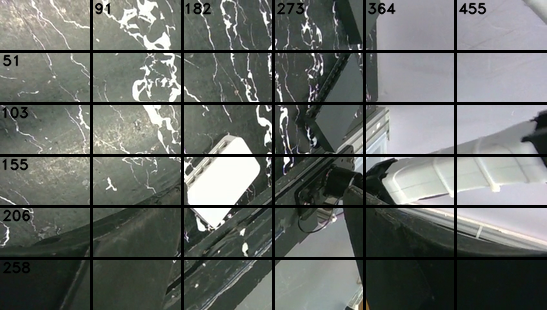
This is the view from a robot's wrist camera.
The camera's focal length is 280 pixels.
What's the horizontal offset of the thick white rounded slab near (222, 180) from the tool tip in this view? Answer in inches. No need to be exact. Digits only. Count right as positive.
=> -2
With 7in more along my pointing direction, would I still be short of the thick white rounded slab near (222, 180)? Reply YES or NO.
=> NO
